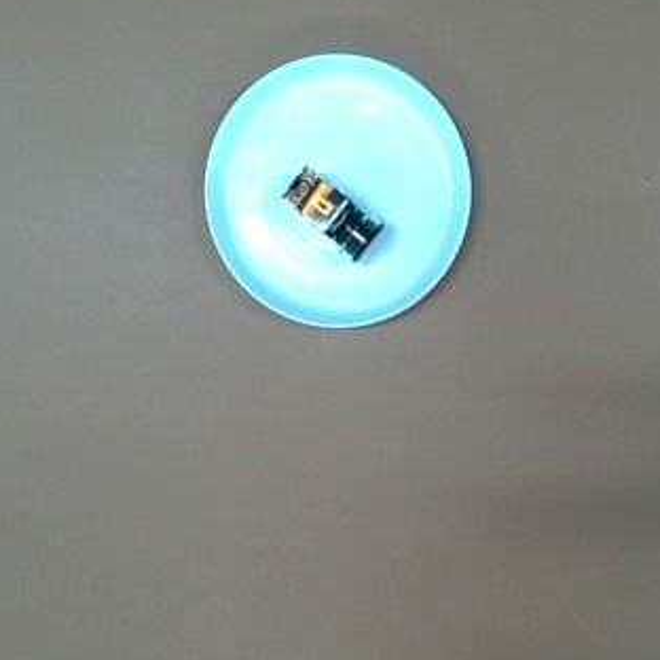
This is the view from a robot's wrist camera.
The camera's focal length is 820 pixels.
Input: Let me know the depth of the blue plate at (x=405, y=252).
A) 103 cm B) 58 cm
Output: B
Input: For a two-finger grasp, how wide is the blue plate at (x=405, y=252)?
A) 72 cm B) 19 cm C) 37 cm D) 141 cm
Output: B
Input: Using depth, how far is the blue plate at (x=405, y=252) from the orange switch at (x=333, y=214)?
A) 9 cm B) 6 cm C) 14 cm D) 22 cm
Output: B
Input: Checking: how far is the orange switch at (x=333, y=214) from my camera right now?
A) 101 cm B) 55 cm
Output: B
